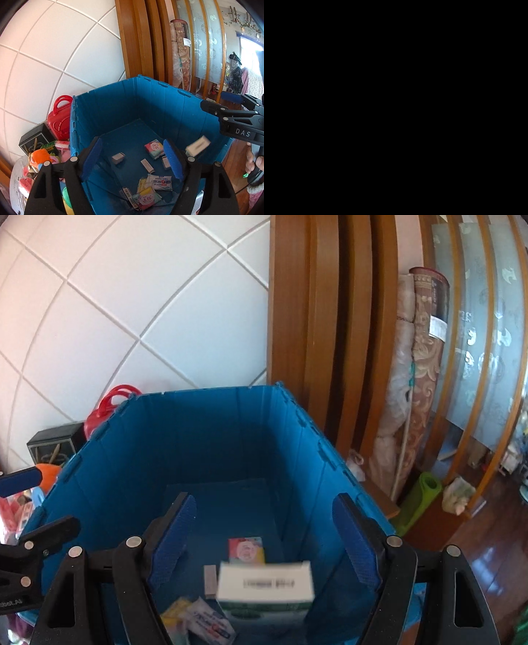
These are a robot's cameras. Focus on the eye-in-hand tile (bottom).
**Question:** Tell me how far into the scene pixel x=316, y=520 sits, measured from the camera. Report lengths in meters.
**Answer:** I'd estimate 0.302 m.

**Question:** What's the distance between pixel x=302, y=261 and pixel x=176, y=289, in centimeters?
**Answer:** That's roughly 40.6 cm.

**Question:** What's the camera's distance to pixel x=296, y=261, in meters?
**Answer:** I'd estimate 0.531 m.

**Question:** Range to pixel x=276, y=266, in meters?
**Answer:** It's 0.528 m away.

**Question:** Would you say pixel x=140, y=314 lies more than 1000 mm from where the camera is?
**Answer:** no

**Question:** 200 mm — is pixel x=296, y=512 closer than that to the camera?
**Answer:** no

